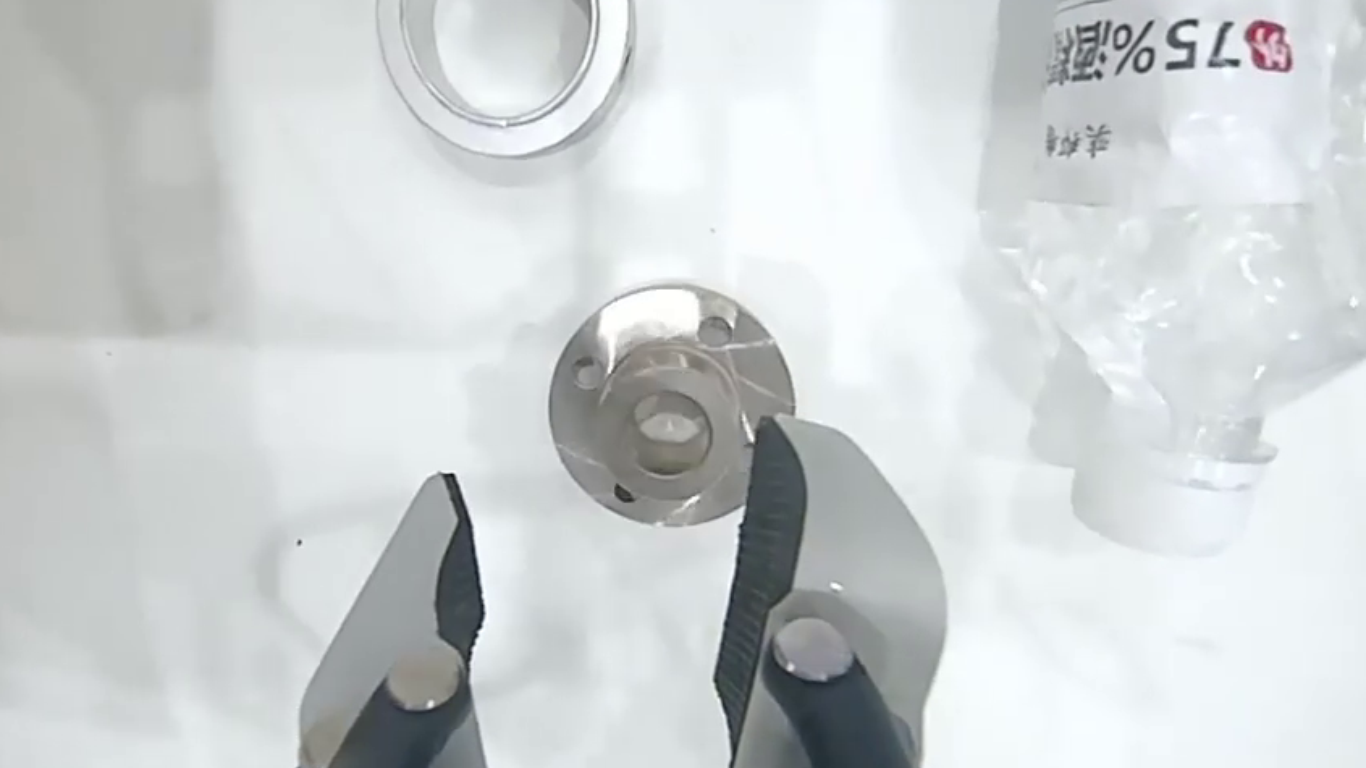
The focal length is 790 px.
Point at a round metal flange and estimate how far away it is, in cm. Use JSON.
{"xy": [660, 393], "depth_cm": 17.2}
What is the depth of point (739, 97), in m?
0.158
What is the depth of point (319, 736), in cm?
8.3
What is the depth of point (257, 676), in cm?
22.7
